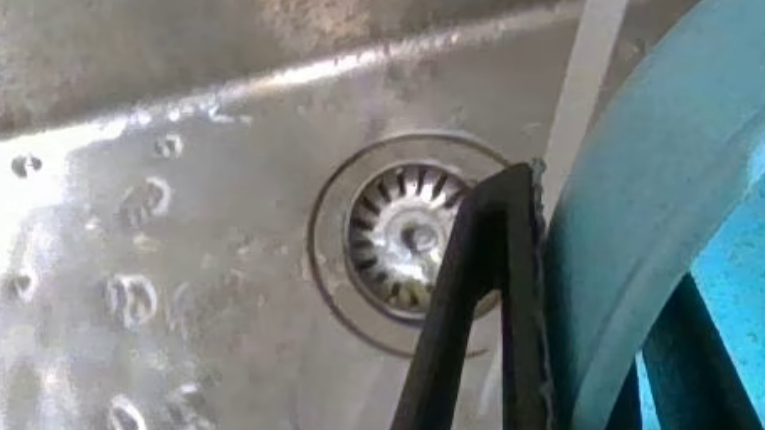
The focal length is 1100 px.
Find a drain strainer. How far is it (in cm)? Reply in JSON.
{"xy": [389, 204], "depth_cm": 52.1}
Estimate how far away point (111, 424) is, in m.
0.477
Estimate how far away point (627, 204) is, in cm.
10.9
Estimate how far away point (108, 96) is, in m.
0.506
